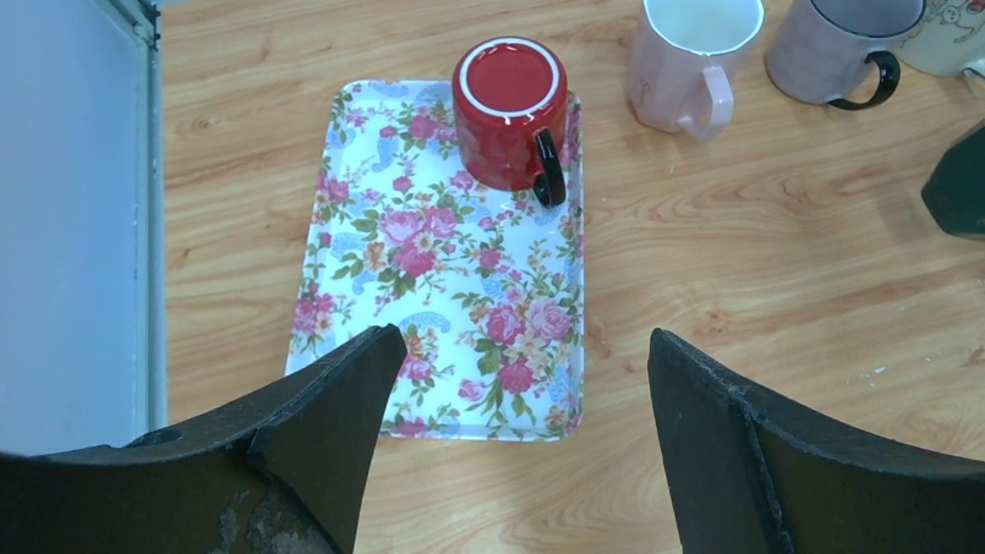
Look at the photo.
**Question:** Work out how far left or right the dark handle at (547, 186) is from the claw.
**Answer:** Right by 1.9 cm

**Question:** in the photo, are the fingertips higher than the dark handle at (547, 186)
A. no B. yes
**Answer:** A. no

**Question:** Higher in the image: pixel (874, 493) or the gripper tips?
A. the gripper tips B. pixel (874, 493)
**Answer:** A. the gripper tips

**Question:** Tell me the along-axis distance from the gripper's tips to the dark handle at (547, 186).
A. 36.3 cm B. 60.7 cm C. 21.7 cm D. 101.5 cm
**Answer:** C. 21.7 cm

